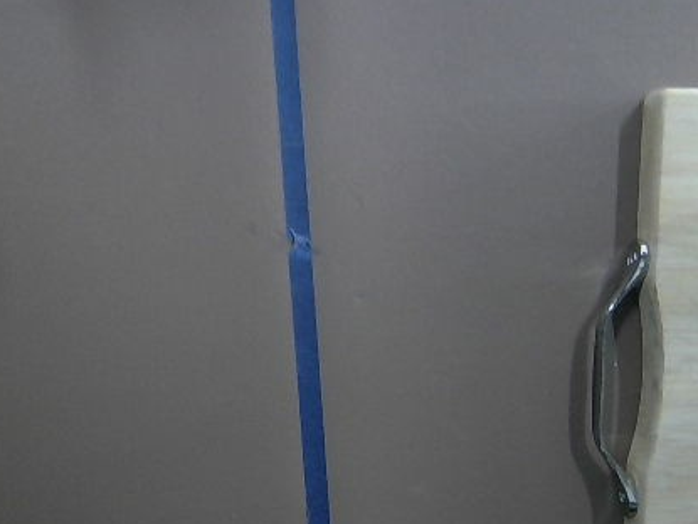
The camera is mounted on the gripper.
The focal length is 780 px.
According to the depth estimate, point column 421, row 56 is 330 mm from the camera.
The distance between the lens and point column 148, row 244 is 326 mm.
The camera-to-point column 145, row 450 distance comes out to 332 mm.
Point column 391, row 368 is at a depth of 338 mm.
